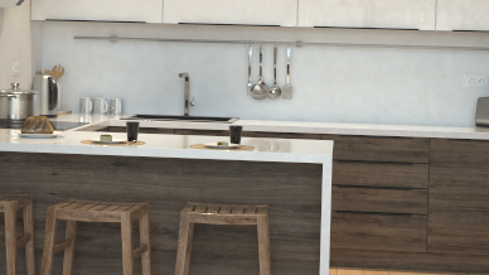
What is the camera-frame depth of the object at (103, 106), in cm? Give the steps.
Edge pixels: (79, 106), (122, 107)
Real span parallel to the image plane ≈ 28.8 cm
Apparent span = √((122 − 79)² + (107 − 106)²) = 43 px
Focal length ≈ 1120 px
Distance = focal length × real span ÷ apparent span = 1120 × 28.8 ÷ 43 = 750.1 cm
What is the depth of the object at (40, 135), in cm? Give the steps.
Edge pixels: (9, 134), (65, 134)
Real span parallel to the image plane ≈ 27.7 cm
Apparent span = 65 − 9 = 56 px
Distance = focal length × real span ÷ apparent span = 1120 × 27.7 ÷ 56 = 554.0 cm
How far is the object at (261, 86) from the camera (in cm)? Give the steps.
Edge pixels: (260, 44), (260, 99)
Real span parallel to the image plane ≈ 36.2 cm
Apparent span = 99 − 44 = 55 px
Distance = focal length × real span ÷ apparent span = 1120 × 36.2 ÷ 55 = 737.2 cm
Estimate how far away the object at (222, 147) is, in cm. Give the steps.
Edge pixels: (189, 144), (255, 148)
Real span parallel to the image plane ≈ 30.4 cm
Apparent span = √((255 − 189)² + (148 − 144)²) = 66 px
Distance = focal length × real span ÷ apparent span = 1120 × 30.4 ÷ 66 = 515.9 cm
